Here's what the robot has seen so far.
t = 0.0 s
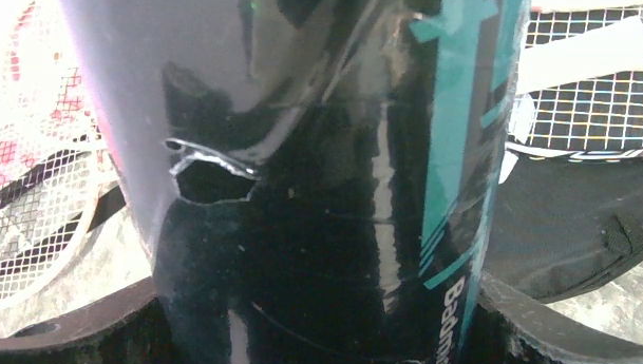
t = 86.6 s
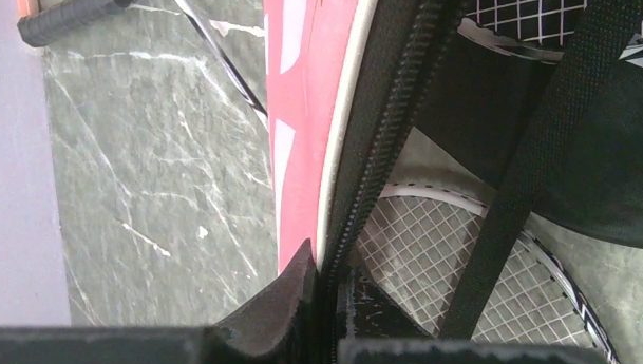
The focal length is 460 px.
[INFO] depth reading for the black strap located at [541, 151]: 204 millimetres
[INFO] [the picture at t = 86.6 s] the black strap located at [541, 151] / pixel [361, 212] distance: 142 millimetres
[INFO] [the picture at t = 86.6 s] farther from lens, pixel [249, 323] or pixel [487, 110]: pixel [487, 110]
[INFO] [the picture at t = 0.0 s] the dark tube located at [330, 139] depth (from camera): 57 millimetres
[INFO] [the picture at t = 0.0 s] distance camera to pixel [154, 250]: 75 millimetres
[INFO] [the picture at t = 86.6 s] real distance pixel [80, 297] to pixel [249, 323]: 622 millimetres
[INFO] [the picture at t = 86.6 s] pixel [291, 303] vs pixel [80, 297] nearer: pixel [291, 303]
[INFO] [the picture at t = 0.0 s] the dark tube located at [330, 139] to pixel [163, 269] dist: 39 millimetres
